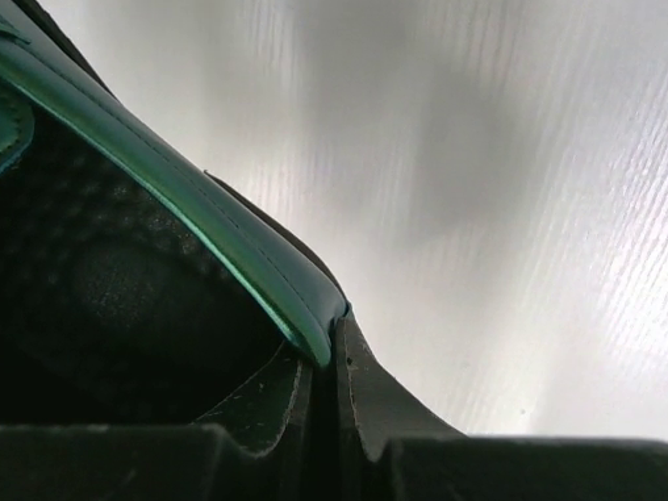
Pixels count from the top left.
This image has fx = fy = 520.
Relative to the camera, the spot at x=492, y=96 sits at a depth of 8.6 in.
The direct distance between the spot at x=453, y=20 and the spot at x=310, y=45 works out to 2.7 in.
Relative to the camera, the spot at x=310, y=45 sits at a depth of 9.6 in.
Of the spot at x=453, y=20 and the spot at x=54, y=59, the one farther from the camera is the spot at x=453, y=20.
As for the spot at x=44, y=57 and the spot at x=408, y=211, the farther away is the spot at x=408, y=211.
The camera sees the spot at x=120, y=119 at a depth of 4.5 in.
